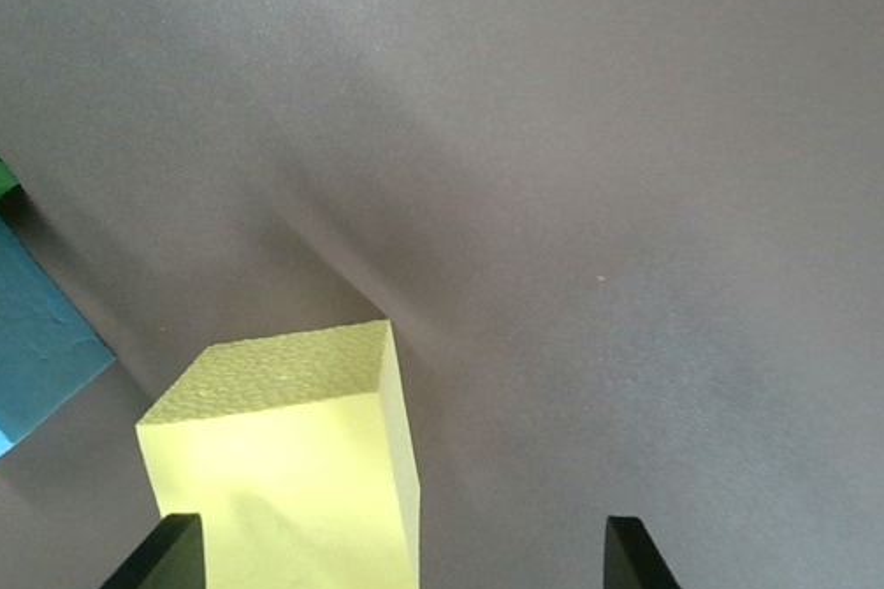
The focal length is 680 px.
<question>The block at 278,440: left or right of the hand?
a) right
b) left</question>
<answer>b)</answer>
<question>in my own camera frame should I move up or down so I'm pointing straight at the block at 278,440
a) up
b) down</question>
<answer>a)</answer>
